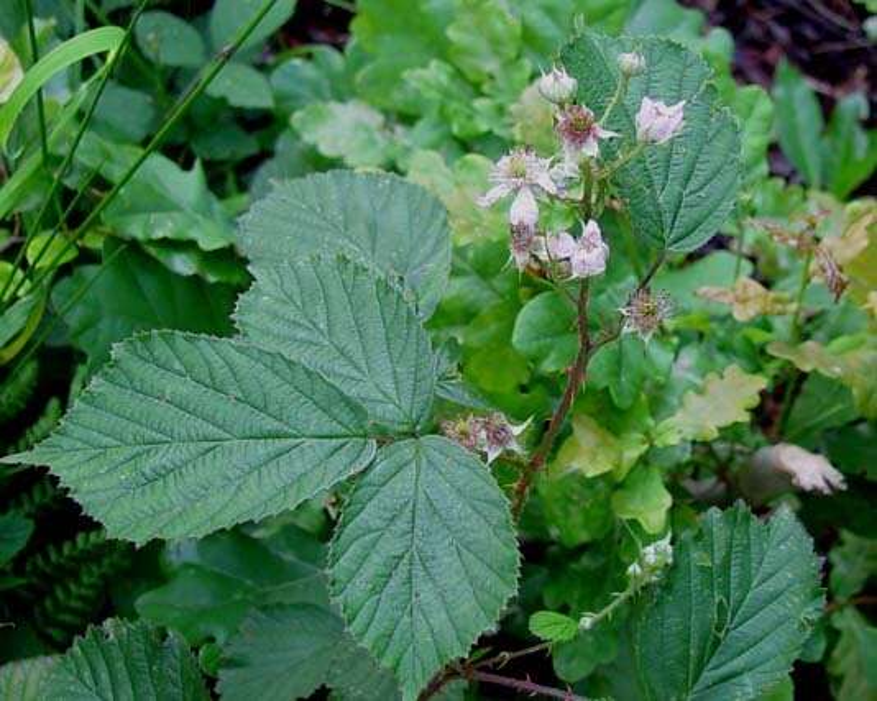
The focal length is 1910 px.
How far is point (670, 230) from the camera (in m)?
0.500
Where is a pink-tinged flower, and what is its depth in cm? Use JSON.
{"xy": [519, 184], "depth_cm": 47.8}
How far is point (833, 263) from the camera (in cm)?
58.3
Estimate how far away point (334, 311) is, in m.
0.496
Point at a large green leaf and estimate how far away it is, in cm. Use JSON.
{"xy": [677, 166], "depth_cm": 50.5}
